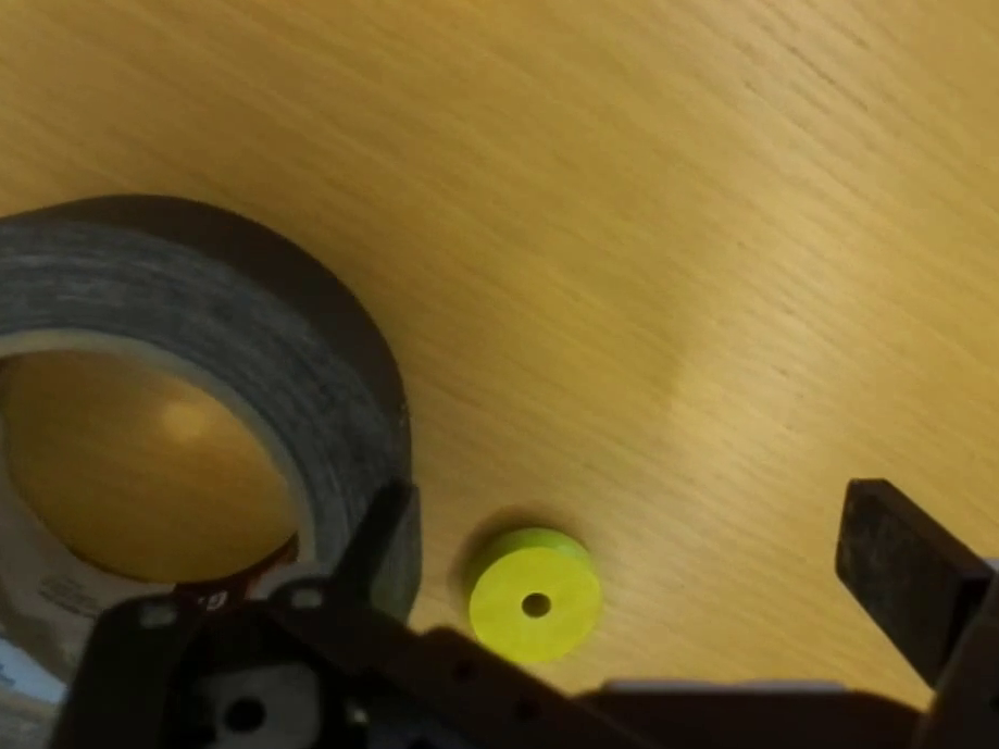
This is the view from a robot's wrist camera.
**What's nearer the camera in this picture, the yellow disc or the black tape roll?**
The black tape roll

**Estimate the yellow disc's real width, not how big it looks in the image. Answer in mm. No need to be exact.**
Around 35 millimeters

